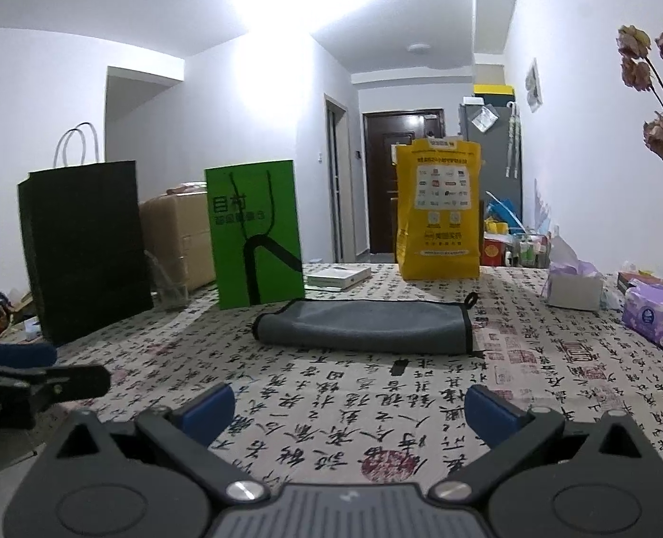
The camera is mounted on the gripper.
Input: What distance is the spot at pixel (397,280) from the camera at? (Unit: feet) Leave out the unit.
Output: 2.6
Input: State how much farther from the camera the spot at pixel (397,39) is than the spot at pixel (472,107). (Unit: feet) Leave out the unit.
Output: 1.5
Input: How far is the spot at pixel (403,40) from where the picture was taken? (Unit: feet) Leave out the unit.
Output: 11.1
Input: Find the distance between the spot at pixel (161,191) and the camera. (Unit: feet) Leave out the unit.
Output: 11.8
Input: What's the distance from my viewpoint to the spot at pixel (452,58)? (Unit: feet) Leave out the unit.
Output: 12.4
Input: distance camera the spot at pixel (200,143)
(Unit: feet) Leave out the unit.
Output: 11.0
